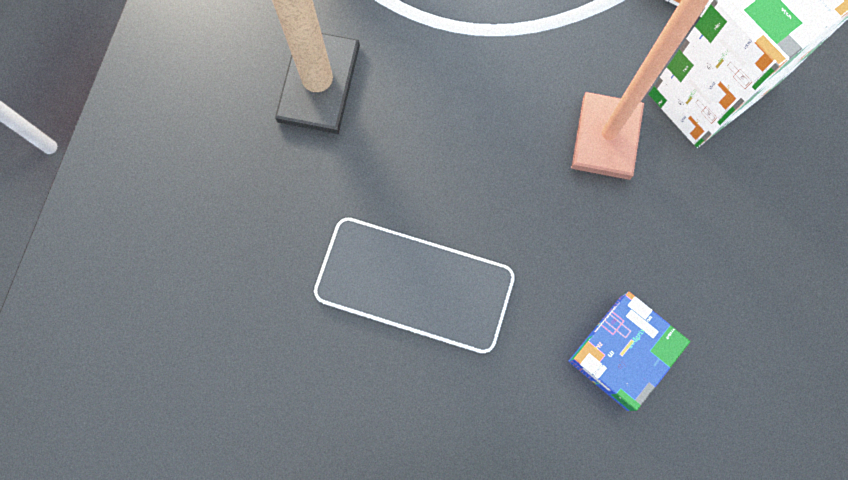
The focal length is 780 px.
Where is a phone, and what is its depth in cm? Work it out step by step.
Pixel: (415, 285)
Endpoints: (326, 257), (503, 312)
Span in pixels = sqrt((503 - 326)^2 + (312 - 257)^2) = 185 px
True span ≈ 15.5 cm
Depth = focal length * true span / span in pixels = 780 * 15.5 / 185 = 65.4 cm
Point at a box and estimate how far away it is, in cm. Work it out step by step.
Pixel: (629, 352)
Endpoints: (600, 387), (658, 316)
Span in pixels = sqrt((658 - 600)^2 + (387 - 316)^2) = 92 px
True span ≈ 7.4 cm
Depth = focal length * true span / span in pixels = 780 * 7.4 / 92 = 62.7 cm
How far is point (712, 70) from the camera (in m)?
0.596
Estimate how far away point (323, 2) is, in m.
0.722
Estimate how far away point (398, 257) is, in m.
0.660
